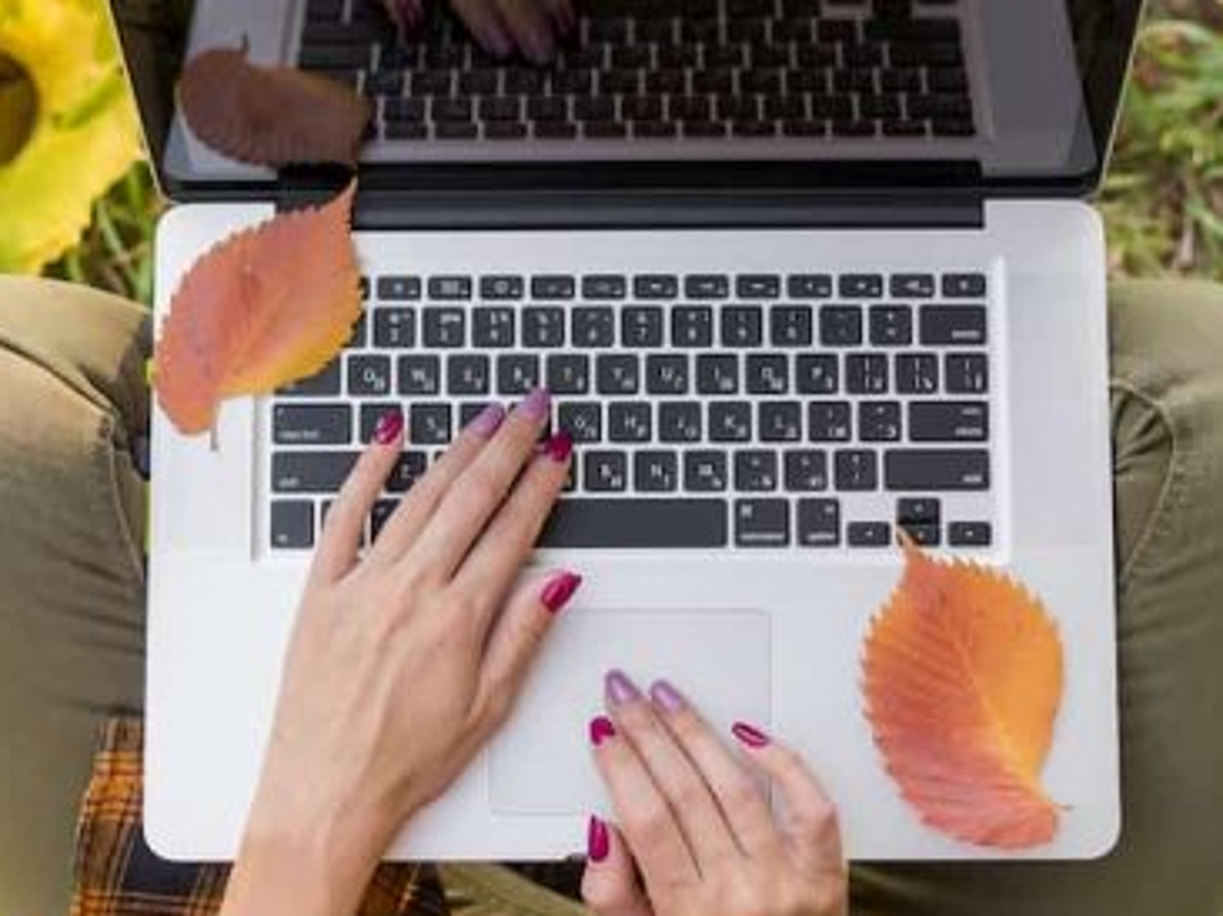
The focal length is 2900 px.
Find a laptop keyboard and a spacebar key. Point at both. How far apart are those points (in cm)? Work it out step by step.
Laptop keyboard: pixel (676, 406), depth ≈ 106.9 cm
Spacebar key: pixel (636, 523), depth ≈ 106.6 cm
Gap across the image ≈ 4.5 cm
Depth gap = 106.9 - 106.6 = 0.3 cm
Total distance = √(gap across the image² + depth gap²) = √(4.5² + 0.3²) = 4.5 cm
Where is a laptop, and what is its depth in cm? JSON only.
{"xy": [653, 245], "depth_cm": 107.4}
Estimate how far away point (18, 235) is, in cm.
130.1
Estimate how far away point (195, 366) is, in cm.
106.9
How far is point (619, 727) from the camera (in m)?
1.058
